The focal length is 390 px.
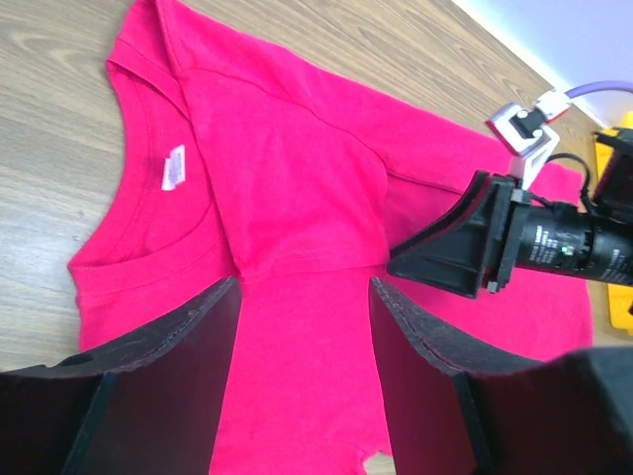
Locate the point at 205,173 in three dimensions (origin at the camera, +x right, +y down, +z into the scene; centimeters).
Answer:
(-9.0, -5.5, 30.4)

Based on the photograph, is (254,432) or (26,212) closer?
(26,212)

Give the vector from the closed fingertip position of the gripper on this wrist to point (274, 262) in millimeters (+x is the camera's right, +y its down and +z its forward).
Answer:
(-31, 0, 166)

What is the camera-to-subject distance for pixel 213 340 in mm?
115

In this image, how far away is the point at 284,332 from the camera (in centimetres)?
32.0

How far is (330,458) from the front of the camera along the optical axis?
1.059 feet

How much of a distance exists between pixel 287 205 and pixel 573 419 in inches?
11.98

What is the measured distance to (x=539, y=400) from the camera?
4.3cm

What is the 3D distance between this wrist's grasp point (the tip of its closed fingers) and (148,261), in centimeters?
16.5

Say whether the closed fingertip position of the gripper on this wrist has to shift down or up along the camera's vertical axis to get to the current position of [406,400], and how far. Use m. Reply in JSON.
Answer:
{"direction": "down", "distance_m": 0.022}

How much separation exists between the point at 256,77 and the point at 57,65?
0.480 feet

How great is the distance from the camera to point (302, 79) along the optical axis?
1.174ft

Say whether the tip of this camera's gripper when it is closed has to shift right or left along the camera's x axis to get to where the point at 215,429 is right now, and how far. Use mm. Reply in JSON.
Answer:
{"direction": "left", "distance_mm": 26}

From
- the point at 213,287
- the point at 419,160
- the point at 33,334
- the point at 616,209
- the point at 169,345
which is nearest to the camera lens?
the point at 169,345

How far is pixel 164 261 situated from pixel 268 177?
0.109 metres

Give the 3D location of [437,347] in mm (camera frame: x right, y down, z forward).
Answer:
(25, 22, 80)

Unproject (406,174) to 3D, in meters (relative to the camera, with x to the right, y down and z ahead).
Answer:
(0.093, -0.074, 0.416)

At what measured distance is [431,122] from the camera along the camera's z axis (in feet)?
1.470

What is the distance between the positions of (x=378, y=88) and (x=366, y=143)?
0.077 meters

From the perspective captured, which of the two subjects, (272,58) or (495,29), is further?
(495,29)

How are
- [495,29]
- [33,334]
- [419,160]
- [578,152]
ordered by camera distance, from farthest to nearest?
[578,152] > [495,29] > [419,160] > [33,334]

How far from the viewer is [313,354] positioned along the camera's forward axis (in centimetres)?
33.1

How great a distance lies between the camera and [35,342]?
9.29 inches

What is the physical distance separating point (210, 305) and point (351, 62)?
366 mm

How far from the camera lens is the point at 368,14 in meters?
0.430

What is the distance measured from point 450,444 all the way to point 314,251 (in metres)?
0.274
